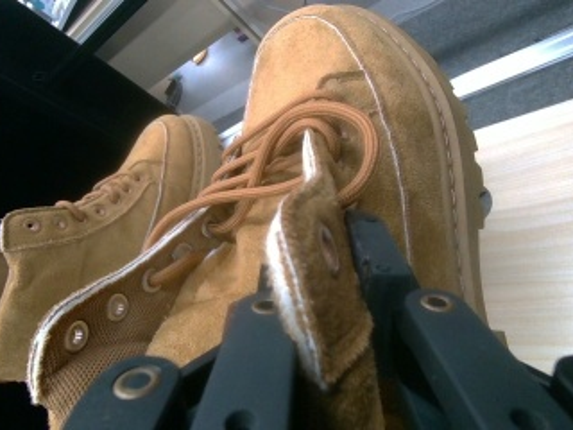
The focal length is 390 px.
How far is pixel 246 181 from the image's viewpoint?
156 mm

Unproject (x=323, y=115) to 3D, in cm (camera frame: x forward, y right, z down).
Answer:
(14.2, 1.3, -3.6)

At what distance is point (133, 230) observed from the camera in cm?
29.8

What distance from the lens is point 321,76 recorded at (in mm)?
160

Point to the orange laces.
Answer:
[274, 171]

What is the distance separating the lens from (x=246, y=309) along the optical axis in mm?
75

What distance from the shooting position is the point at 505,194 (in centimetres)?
36.0

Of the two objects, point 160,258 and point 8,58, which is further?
point 8,58

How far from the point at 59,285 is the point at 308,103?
0.656 ft

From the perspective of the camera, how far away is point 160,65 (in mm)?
2376

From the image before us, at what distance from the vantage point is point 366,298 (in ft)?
0.26

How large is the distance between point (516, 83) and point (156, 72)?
6.860ft

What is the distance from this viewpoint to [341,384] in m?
0.07

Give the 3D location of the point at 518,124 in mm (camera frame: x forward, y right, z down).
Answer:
(375, 227, -89)

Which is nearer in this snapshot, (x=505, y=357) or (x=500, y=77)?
(x=505, y=357)

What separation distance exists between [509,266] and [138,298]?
1.045 feet

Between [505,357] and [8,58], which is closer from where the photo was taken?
[505,357]

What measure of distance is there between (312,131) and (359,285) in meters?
0.07
